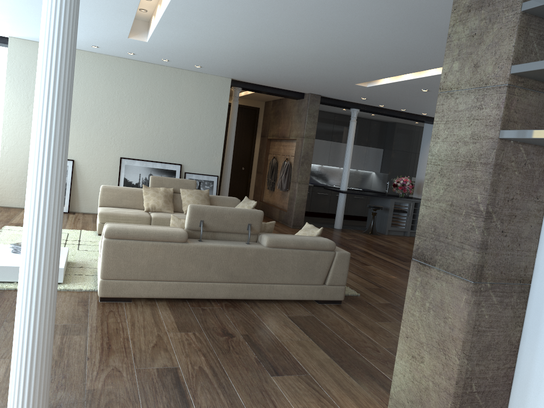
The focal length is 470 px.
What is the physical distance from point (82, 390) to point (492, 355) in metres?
2.34

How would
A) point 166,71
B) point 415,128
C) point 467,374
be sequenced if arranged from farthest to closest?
point 415,128, point 166,71, point 467,374

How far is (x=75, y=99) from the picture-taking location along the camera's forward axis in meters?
8.66

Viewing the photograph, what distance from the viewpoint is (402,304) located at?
18.1 feet

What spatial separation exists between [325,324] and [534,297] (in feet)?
7.38

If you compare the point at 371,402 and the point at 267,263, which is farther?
the point at 267,263

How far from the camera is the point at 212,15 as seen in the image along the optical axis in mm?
5314

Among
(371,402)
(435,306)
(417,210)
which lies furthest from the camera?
(417,210)

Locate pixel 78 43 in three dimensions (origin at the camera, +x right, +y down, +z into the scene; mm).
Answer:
(-3293, -2731, 8034)

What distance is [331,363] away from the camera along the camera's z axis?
362 centimetres

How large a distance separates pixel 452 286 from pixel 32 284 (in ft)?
7.06

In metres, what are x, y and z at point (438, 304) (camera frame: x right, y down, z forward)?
(0.93, 0.56, 2.63)

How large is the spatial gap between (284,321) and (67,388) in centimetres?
211

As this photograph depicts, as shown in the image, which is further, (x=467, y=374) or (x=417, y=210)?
(x=417, y=210)

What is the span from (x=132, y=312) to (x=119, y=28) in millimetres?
4224

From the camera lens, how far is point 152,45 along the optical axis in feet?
24.3

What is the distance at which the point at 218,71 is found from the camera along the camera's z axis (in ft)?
29.5

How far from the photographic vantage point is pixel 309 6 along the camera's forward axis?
4562mm

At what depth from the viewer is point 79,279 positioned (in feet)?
15.8

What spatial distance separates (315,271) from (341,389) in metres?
1.87

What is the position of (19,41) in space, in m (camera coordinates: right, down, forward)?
(-4.41, -2.85, 8.23)

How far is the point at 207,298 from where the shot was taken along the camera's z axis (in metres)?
4.64
